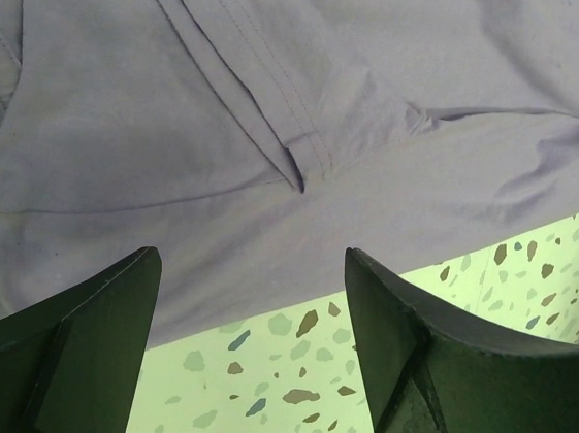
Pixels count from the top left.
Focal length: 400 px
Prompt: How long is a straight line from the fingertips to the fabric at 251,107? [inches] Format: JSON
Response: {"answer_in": 3.2}

